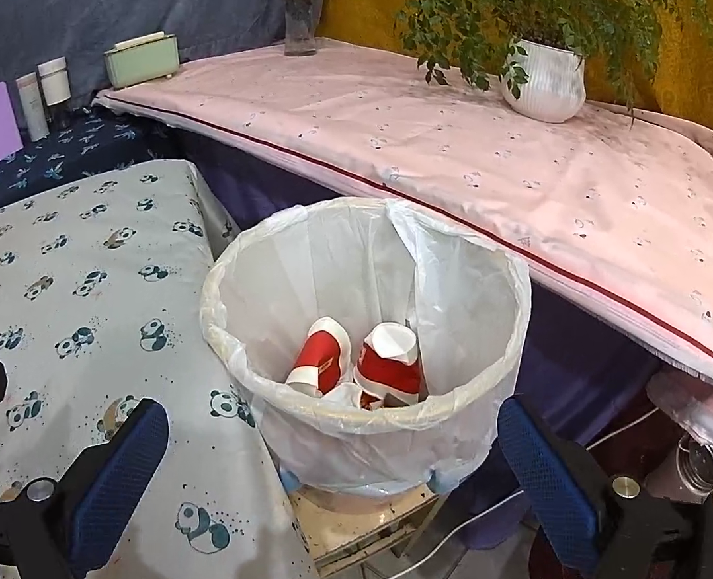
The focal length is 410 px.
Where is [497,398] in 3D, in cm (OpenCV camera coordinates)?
(9.4, 7.2, 25.4)

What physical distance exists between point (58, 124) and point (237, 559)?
1.19 meters

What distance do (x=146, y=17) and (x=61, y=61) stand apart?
0.890 ft

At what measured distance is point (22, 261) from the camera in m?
0.34

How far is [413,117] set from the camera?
568 mm

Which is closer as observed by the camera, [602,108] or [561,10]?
[561,10]

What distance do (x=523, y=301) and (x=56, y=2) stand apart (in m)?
1.22

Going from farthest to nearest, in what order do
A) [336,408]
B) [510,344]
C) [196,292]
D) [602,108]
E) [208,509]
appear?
[602,108] > [196,292] > [510,344] > [336,408] > [208,509]

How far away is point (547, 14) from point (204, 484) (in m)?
0.82

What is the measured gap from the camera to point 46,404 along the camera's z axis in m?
0.22

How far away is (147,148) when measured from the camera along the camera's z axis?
795 mm

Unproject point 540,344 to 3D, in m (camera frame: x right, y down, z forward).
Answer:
(0.247, 0.074, 0.510)

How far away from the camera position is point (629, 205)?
0.40 meters

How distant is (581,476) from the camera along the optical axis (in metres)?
0.07

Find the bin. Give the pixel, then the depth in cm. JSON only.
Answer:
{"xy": [365, 308], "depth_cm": 47.0}

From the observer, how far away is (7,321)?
27.5 centimetres

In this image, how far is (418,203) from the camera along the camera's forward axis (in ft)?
1.27
